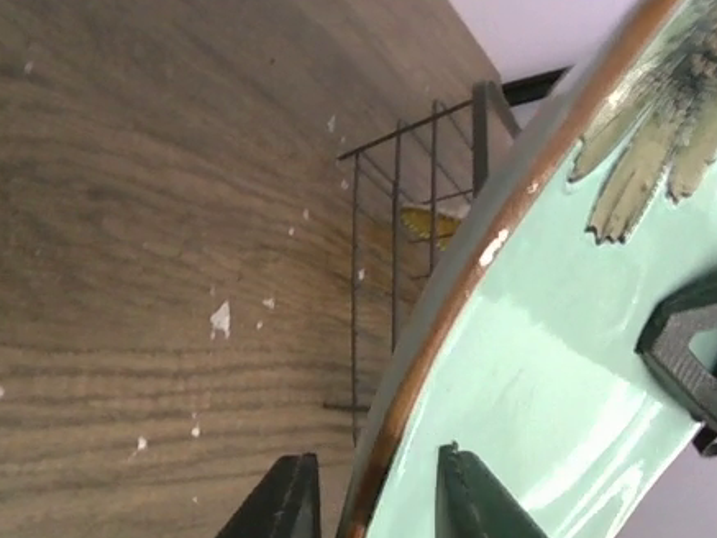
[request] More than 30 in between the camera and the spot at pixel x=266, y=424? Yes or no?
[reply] no
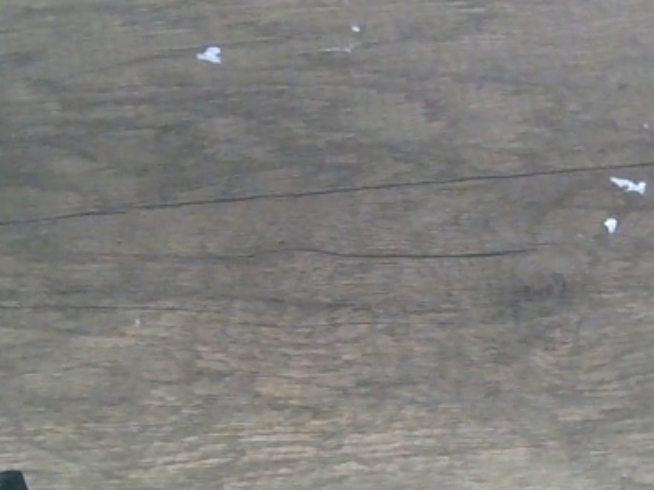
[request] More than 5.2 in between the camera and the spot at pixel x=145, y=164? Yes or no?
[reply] yes
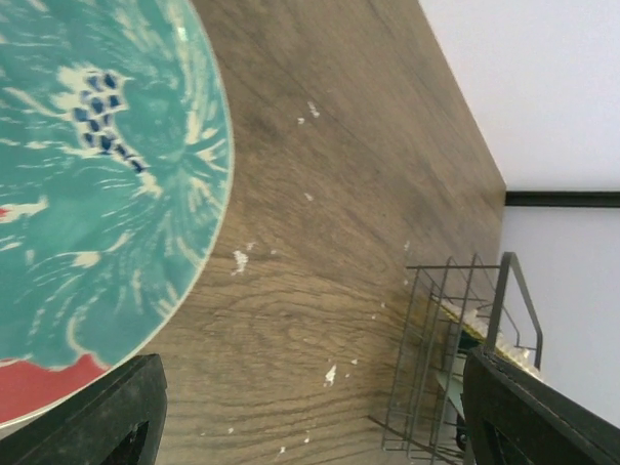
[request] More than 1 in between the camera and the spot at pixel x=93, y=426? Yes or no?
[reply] yes
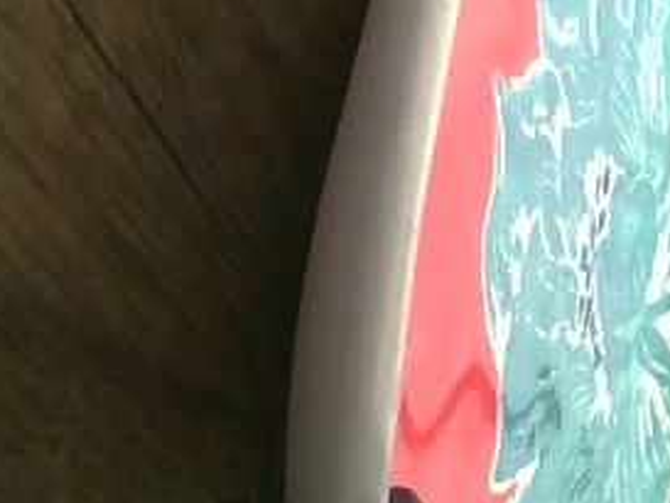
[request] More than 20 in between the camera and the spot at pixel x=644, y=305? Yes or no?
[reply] no
